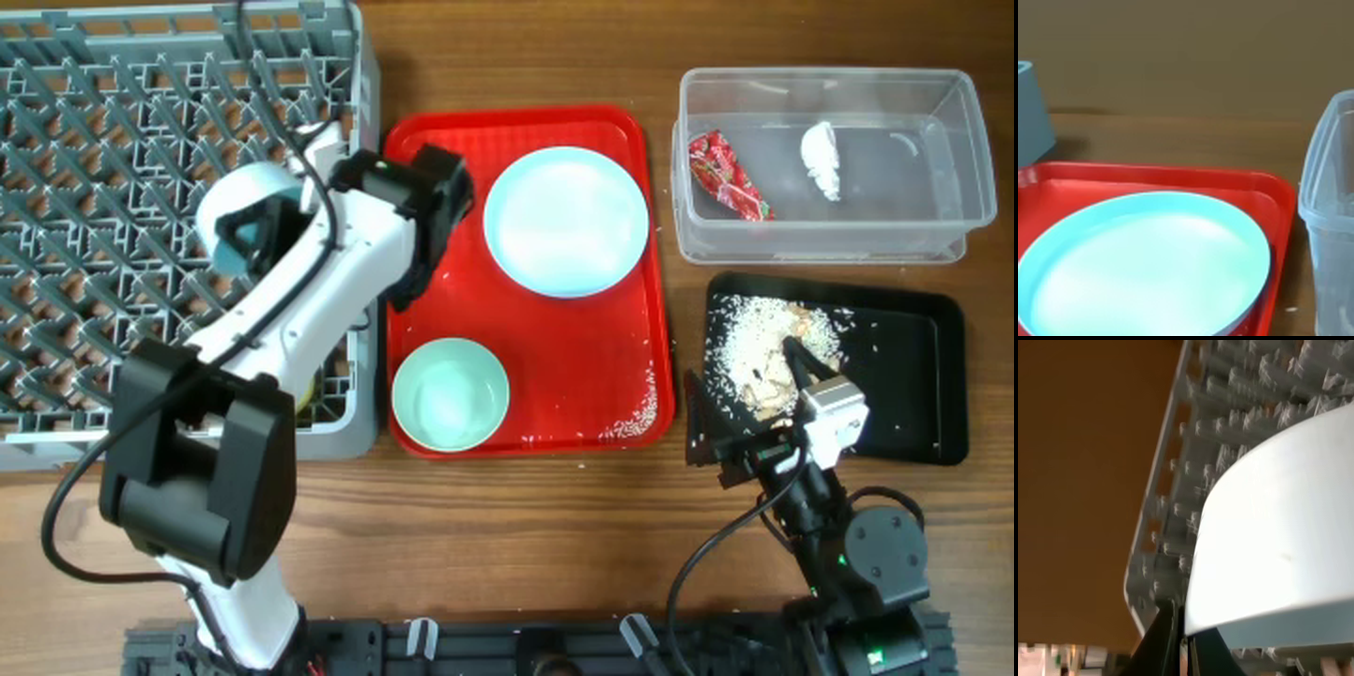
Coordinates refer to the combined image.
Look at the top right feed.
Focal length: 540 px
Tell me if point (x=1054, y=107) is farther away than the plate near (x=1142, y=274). yes
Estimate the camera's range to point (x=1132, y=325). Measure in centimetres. 35.7 cm
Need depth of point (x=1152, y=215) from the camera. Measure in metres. 0.463 m
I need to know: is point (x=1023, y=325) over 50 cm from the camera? no
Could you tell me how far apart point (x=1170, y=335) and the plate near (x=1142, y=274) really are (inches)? 2.7 in
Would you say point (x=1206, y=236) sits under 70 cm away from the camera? yes
